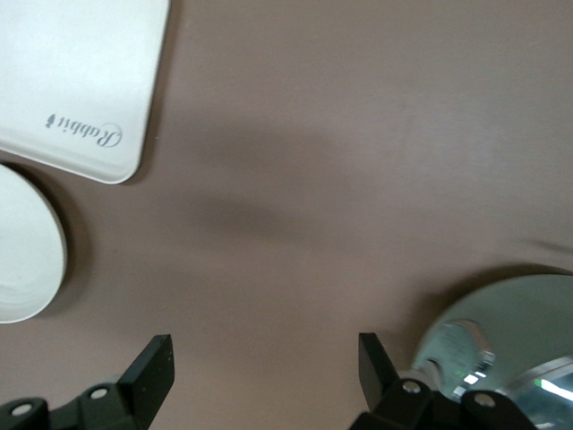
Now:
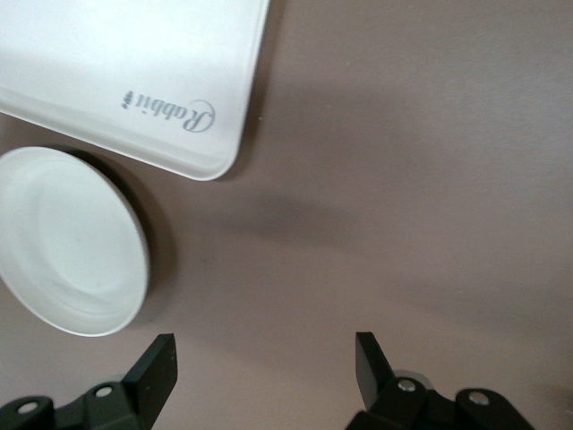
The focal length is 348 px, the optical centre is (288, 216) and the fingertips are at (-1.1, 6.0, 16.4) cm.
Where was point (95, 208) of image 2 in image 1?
[17, 209]
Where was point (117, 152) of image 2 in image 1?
[40, 162]
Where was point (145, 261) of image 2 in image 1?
[62, 254]
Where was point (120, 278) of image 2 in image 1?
[39, 270]
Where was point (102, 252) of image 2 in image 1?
[23, 248]
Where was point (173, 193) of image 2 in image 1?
[87, 195]
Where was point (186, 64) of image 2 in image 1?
[99, 96]
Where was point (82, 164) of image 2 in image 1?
[11, 172]
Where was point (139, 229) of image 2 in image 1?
[58, 226]
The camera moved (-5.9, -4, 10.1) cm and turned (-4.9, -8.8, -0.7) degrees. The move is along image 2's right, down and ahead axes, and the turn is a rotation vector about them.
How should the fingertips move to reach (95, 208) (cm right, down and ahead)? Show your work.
Same point in image 1: (17, 209)
Lens distortion: small
Without the rotation = (17, 209) rotated by (4.9, 8.8, 0.7) degrees = (93, 178)
Disparity in y = 178 - 208 = -30 px
Pixels from centre = 178 - 216 = -38 px
Depth = (focal length * move down - pixels from centre * move ahead) / disparity = (348 * (-4) - (-38) * 10.1) / (-30) = (-1392 - (-383.8)) / (-30) = -1008.2 / (-30) = 33.6 cm
Right of the camera ~ -18.8 cm
Down from the camera ~ -0.8 cm
Offset = (right, down, depth) - fingertips = (-18.8, -0.8, 33.6) - (-1.1, 6.0, 16.4) = (-17.7, -6.8, 17.2) cm
Between the fingers? no
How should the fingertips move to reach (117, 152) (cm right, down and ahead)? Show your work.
Same point in image 1: (40, 162)
Lens distortion: small, but there's too little parallax to triangulate reliably
Depth ~ 30.4 cm
Right of the camera ~ -15.1 cm
Down from the camera ~ -5.6 cm
Offset = (right, down, depth) - fingertips = (-15.1, -5.6, 30.4) - (-1.1, 6.0, 16.4) = (-14.0, -11.6, 14.0) cm
Between the fingers? no
